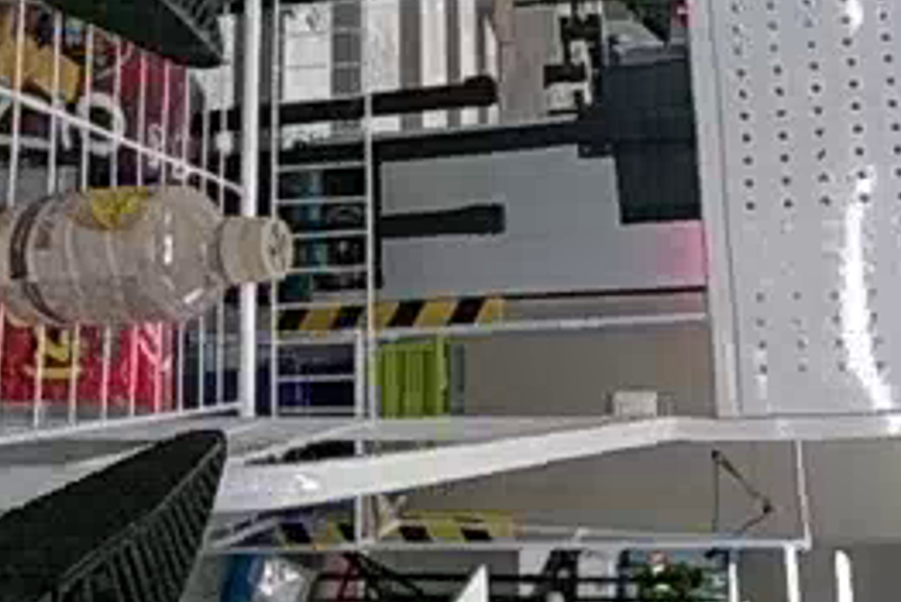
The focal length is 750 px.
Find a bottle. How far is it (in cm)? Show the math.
Location: (128, 256)
Edges: (140, 191), (144, 322)
Span in pixels = √((144 − 140)² + (322 − 191)²) = 131 px
True span ≈ 5.9 cm
Depth = focal length × true span / span in pixels = 750 × 5.9 / 131 = 33.8 cm
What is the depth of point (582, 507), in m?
2.089
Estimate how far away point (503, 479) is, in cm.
214.4
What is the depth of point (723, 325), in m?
0.502
